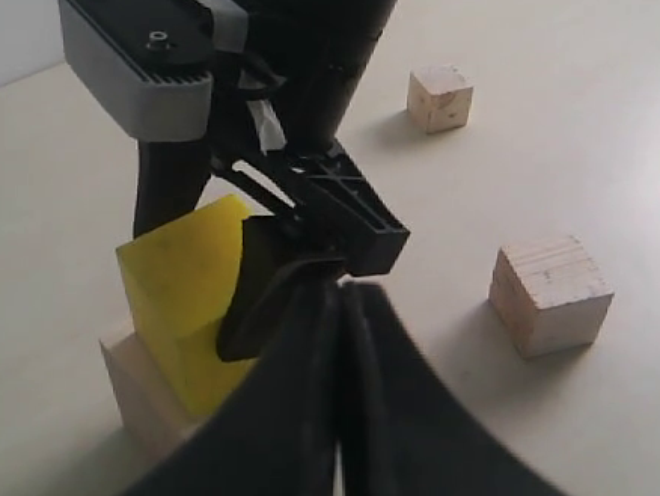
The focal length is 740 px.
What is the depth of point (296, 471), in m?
0.067
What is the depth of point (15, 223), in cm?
53.3
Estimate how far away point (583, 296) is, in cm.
42.8
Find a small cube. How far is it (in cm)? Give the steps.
Pixel: (550, 297)
Endpoints: (495, 307), (605, 280)
Size in pixels = √((605 - 495)² + (307 - 280)²) = 113 px
Real size ≈ 6.9 cm
Distance = focal length · real size / size in pixels = 740 · 6.9 / 113 = 45.2 cm
